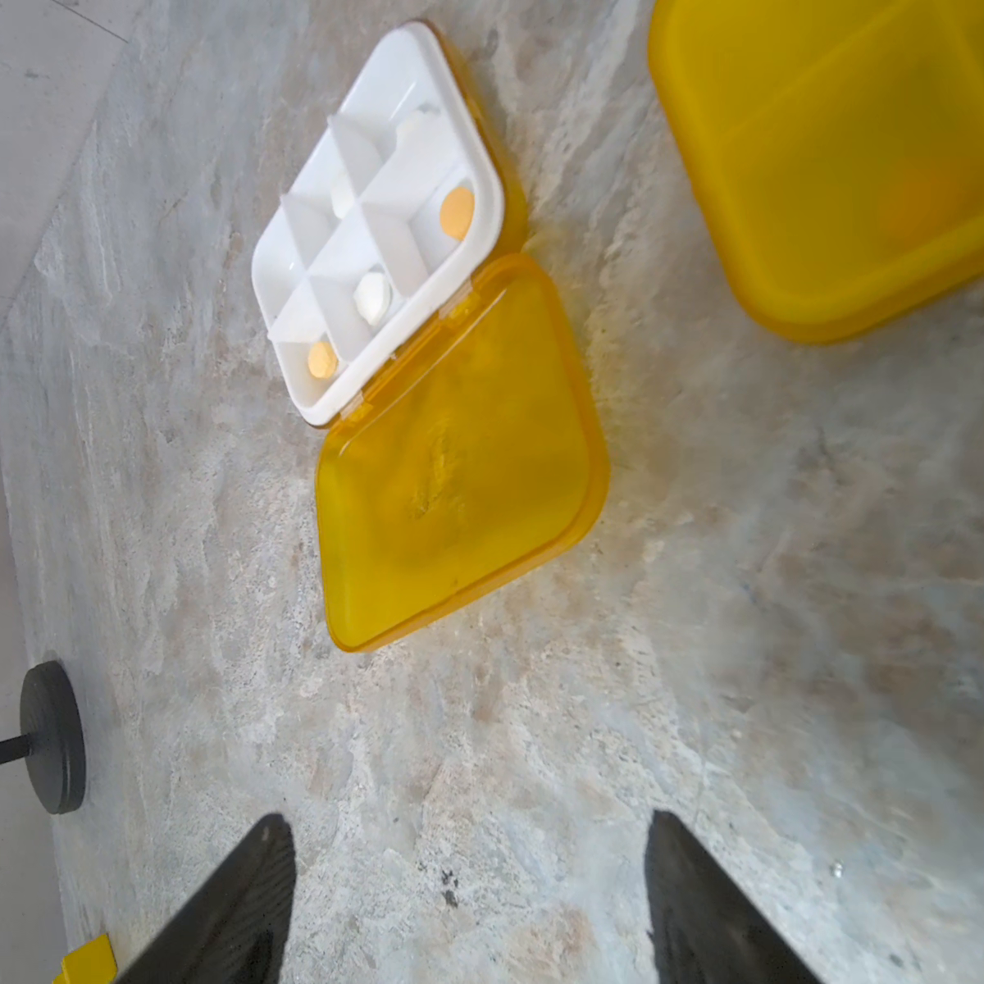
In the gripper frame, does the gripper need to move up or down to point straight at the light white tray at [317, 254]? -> Shift up.
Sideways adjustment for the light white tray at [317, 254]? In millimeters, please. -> Something like 48 millimeters left.
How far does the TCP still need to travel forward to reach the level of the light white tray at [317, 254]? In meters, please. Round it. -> Roughly 0.13 meters.
